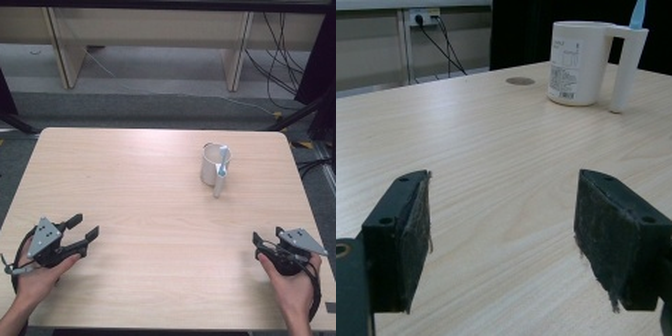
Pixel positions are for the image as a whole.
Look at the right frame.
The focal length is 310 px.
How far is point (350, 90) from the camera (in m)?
1.47
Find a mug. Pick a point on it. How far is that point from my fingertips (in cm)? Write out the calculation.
Where the fingertips would meet: at (506, 191), depth ≈ 11.4 cm
Mug: at (581, 63), depth ≈ 37.5 cm
Ahead = object depth − fingertip depth = 37.5 − 11.4 = 26.1 cm
Right of the fingertips ≈ 11.4 cm
Down from the fingertips ≈ -13.9 cm
Total distance = √(ahead² + right² + down²) = √(26.1² + 11.4² + (-13.9)²) = 31.7 cm
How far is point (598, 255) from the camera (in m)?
0.09
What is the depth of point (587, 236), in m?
0.10
